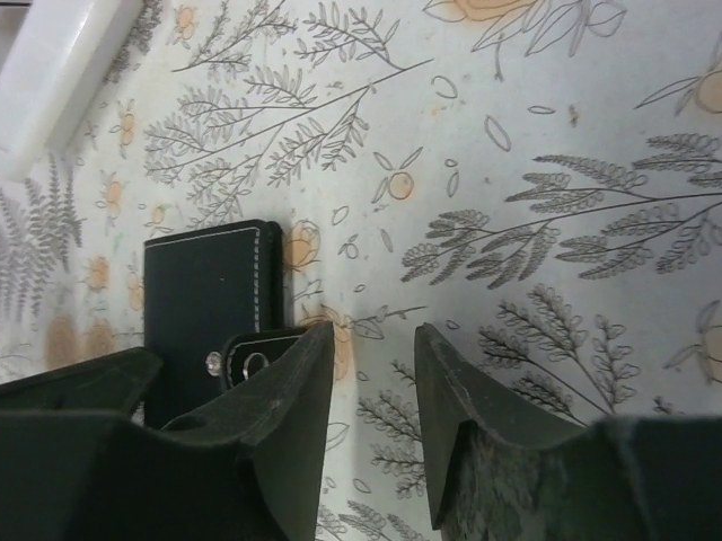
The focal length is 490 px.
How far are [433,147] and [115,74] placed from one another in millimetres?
198

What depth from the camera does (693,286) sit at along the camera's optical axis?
0.113 metres

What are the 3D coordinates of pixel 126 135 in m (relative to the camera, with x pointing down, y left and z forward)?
(-0.069, 0.119, 0.253)

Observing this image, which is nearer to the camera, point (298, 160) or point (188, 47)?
point (298, 160)

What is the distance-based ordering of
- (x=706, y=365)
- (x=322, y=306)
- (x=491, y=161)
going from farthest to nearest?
(x=322, y=306), (x=491, y=161), (x=706, y=365)

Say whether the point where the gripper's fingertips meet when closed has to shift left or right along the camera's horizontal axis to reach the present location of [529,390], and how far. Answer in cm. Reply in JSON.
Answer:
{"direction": "right", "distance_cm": 4.3}

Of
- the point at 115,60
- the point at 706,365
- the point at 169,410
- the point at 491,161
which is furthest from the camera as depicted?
the point at 115,60

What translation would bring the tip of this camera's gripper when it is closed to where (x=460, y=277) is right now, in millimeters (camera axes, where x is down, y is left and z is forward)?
(-18, -26, -3)

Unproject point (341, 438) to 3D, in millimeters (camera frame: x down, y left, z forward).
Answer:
(58, 7, 168)

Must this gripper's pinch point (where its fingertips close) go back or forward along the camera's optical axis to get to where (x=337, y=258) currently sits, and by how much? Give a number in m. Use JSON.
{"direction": "forward", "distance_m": 0.024}

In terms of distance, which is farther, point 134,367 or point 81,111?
point 81,111

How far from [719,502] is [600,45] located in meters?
0.131

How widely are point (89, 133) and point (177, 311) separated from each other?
0.140m

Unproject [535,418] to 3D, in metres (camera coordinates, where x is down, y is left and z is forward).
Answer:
(0.023, -0.027, 0.075)

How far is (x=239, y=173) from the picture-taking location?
0.204 metres

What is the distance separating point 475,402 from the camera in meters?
0.085

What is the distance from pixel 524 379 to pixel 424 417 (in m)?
0.033

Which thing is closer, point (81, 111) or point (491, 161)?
point (491, 161)

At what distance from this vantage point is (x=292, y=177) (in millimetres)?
187

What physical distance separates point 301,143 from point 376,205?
0.141ft

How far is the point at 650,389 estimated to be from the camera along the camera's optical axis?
0.117 metres

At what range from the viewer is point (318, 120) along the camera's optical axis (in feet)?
0.596

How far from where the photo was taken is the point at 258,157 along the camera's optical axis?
0.198 metres

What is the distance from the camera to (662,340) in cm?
11.6

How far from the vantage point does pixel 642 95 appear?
4.79 inches

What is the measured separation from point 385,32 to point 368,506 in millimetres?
160

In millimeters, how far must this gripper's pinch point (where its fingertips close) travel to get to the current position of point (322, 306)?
33
